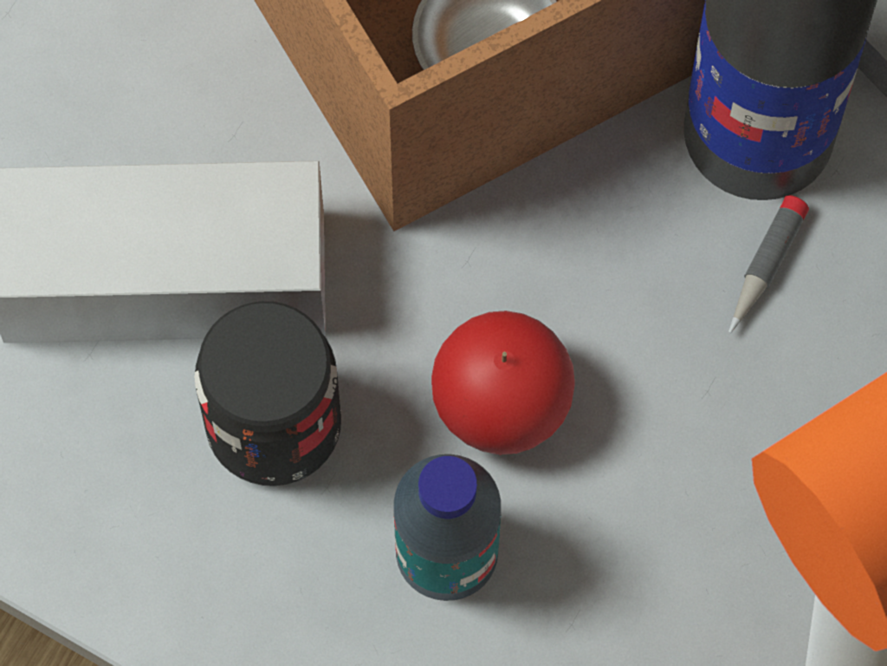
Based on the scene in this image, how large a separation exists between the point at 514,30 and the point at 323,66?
0.14 metres

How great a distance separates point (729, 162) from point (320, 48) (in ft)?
0.79

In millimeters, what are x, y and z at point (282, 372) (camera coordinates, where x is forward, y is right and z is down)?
(1641, -85, 21)

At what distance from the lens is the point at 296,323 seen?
5.416 feet

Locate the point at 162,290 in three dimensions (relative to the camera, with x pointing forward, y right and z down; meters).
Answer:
(1.690, -0.153, -0.023)

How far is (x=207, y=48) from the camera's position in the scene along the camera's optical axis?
1821 millimetres

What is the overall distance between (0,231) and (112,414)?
0.405 feet

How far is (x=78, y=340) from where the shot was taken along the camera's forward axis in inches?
69.11

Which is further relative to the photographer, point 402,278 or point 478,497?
point 402,278

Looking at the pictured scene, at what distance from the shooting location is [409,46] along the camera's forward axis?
1.82m

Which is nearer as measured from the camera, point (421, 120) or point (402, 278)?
point (421, 120)

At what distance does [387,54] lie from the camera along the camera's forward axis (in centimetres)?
181.6

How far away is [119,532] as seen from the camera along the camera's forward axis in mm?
1719

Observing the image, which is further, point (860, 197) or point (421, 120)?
point (860, 197)

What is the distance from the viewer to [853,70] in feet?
5.48

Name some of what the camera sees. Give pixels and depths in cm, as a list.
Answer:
- box (156, 247): 169.8 cm
- bottle (447, 526): 161.2 cm

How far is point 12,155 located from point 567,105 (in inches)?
12.75

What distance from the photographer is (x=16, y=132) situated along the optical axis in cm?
180.2
